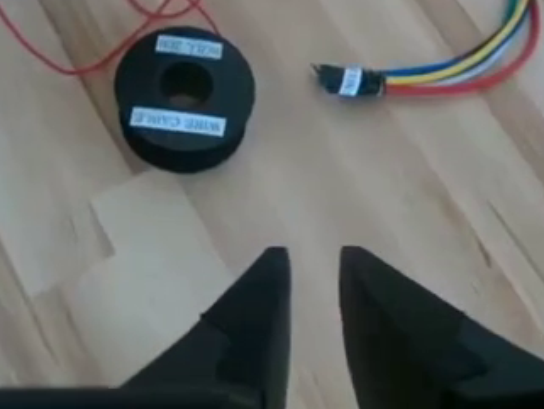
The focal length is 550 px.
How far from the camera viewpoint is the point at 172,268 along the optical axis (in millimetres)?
274

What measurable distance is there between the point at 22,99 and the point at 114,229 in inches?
3.38

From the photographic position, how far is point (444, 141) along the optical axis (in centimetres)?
32.7

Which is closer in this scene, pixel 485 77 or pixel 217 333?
pixel 217 333

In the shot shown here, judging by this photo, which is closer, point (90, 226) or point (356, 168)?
point (90, 226)

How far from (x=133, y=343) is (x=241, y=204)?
0.087m

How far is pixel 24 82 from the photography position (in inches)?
11.27

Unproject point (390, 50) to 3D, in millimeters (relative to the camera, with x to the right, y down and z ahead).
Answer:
(74, -96, 339)

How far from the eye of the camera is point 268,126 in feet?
1.007

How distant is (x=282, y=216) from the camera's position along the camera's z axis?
293 mm

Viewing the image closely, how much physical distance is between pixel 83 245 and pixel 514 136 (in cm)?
25.8

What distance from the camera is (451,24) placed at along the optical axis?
35.4 cm

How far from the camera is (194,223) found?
0.928 ft

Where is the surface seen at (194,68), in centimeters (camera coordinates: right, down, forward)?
(-3.9, -6.8, 27.3)

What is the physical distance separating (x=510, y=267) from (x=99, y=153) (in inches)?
9.22

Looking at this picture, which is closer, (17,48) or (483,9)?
(17,48)

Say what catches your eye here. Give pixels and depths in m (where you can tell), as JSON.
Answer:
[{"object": "black spool", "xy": [183, 99], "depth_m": 0.278}, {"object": "red wire", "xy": [0, 14]}]

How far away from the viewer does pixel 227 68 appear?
0.901 ft
